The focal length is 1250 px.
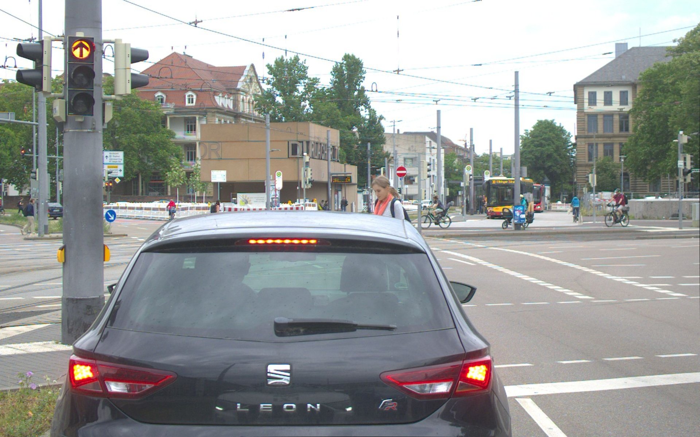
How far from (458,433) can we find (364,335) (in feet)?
1.56

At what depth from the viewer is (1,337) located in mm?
13959

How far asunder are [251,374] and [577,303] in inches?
629

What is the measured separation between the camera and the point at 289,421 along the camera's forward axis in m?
4.14

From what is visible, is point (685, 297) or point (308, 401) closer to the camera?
point (308, 401)

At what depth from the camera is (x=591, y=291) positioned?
22.0 metres

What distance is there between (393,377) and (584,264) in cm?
2565

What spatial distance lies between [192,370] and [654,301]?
55.8 feet

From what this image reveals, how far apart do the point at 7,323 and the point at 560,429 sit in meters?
9.54

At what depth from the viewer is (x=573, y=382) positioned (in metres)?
10.8

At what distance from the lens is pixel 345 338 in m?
4.33

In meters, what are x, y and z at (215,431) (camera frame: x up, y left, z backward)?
(-0.73, 0.44, -4.20)

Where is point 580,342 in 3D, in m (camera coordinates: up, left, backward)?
(-1.43, -2.60, -13.94)

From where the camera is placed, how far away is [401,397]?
14.0 ft

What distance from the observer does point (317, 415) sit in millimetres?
4198

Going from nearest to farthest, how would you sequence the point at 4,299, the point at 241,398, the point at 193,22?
the point at 241,398 < the point at 4,299 < the point at 193,22

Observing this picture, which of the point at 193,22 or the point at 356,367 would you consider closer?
the point at 356,367

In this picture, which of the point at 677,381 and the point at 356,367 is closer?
the point at 356,367

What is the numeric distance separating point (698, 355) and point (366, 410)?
373 inches

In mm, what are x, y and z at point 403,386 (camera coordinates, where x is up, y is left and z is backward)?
(-583, -191, -4239)

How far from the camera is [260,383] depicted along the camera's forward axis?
13.8ft

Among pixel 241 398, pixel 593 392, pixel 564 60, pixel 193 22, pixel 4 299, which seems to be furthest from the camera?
pixel 564 60

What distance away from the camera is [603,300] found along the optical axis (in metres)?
20.3
